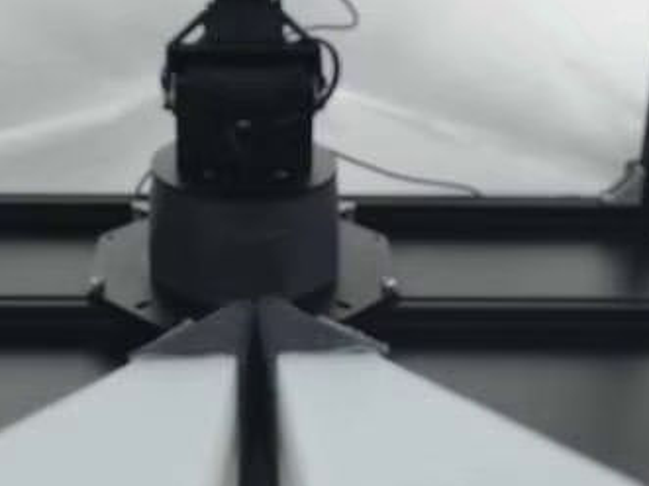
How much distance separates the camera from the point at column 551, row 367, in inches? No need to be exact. approximately 30 inches
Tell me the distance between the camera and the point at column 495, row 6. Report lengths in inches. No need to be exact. approximately 39 inches
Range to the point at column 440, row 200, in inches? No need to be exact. approximately 37 inches
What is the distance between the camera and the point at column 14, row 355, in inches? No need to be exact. approximately 30 inches
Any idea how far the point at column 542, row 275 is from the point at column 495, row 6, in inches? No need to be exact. approximately 9 inches
